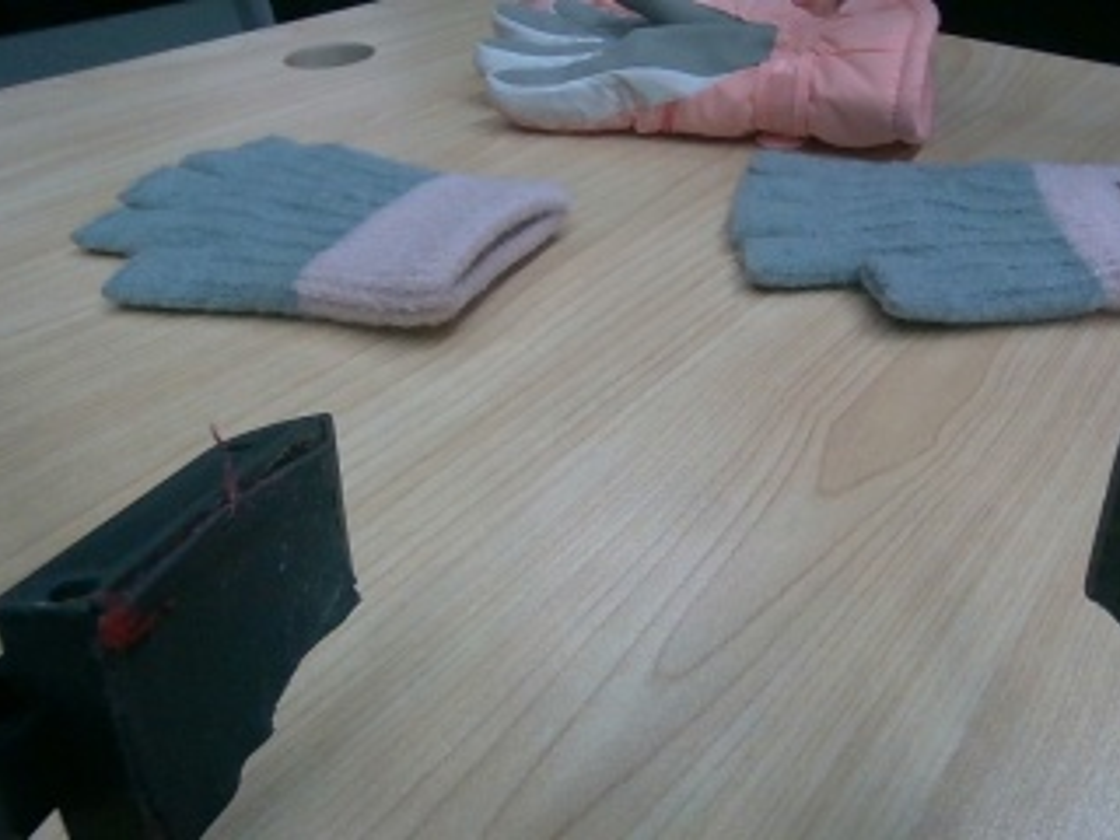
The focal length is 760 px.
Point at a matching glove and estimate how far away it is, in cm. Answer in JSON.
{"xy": [747, 68], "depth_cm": 30.3}
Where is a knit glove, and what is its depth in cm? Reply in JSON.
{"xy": [274, 229], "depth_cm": 25.0}
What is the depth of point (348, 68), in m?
0.413
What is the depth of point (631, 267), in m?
0.247
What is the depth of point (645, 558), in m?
0.158
